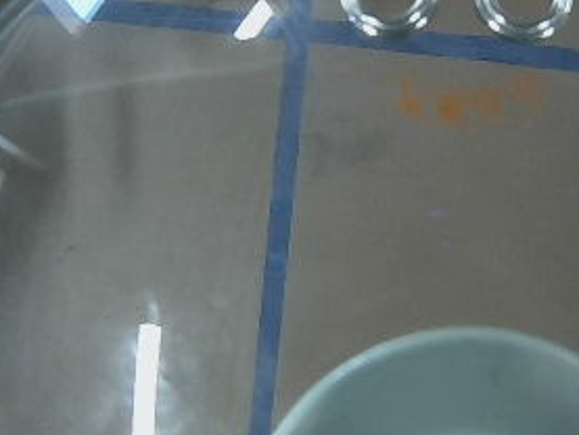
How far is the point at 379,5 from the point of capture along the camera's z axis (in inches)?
8.85

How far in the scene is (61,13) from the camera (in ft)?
0.620

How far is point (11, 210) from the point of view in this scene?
211mm

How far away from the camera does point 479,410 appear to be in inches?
6.12

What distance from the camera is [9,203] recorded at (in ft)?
0.688
